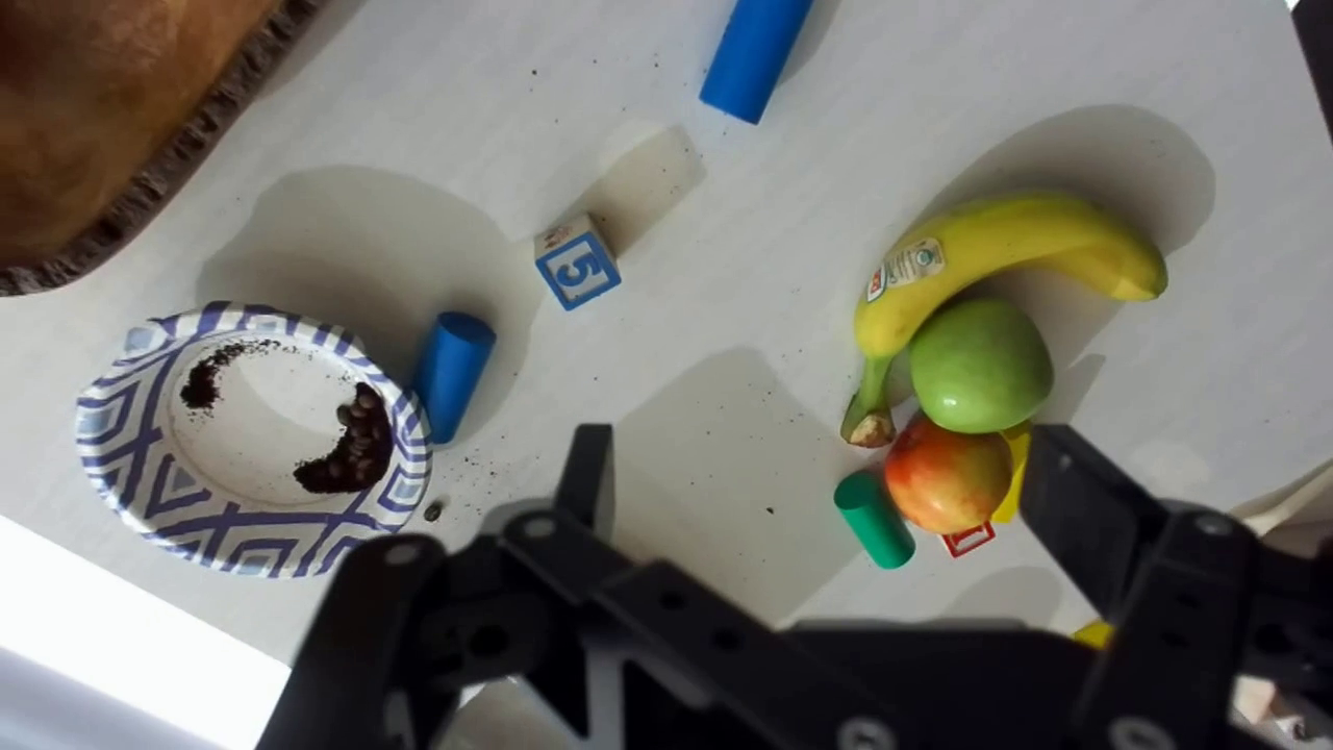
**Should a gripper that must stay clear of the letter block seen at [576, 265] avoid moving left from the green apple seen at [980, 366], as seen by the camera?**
Yes

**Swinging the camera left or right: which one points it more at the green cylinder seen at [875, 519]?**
Right

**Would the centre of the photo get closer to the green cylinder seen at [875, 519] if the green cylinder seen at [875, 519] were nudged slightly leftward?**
Yes

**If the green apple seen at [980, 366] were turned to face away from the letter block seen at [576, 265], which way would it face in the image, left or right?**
Right

